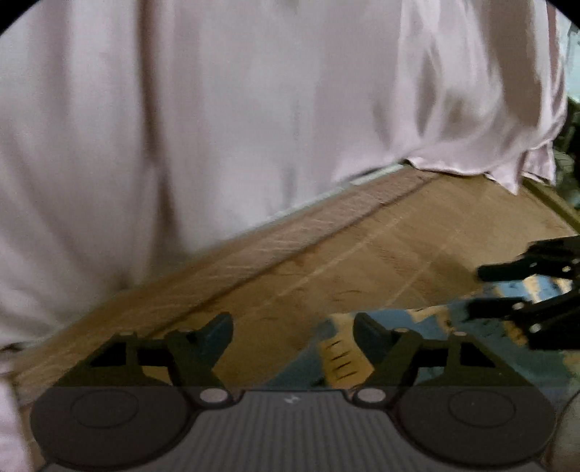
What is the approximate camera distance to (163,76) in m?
0.140

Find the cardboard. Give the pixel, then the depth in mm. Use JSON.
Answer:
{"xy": [326, 261], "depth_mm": 273}

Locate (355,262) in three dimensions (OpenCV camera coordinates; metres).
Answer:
(0.064, 0.016, 0.276)

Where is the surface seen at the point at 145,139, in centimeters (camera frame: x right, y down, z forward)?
(-10.8, -7.8, 16.4)

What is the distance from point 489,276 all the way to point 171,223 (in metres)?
0.341

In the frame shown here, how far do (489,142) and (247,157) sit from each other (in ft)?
1.574

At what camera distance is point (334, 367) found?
17.2 centimetres

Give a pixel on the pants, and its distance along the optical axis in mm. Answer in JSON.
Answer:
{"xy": [341, 352], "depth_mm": 180}

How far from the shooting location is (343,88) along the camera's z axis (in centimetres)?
24.5

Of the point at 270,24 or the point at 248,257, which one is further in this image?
the point at 248,257

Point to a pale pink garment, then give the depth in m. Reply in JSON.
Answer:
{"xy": [218, 109], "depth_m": 0.183}

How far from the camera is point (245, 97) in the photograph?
19.1cm

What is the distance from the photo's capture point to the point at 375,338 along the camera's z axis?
0.110 metres

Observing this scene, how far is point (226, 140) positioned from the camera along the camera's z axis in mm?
206

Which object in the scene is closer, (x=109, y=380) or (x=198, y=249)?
(x=109, y=380)

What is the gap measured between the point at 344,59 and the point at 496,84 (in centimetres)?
33.6

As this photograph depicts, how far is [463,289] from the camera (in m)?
0.258

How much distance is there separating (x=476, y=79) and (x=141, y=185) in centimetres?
49.9

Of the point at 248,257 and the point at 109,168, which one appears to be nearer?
the point at 109,168

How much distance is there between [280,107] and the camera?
218 millimetres
